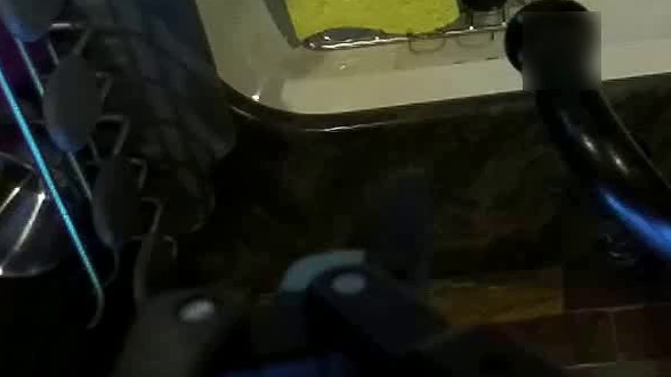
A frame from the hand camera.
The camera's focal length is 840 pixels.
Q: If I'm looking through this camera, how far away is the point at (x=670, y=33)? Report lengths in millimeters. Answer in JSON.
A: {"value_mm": 561}
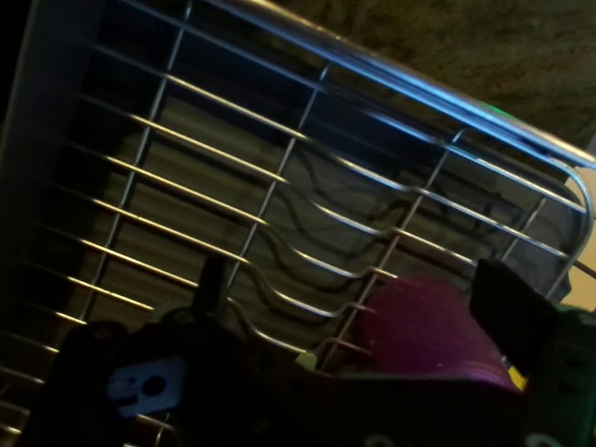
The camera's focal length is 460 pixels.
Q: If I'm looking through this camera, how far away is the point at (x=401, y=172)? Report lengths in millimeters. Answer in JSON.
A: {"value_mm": 311}
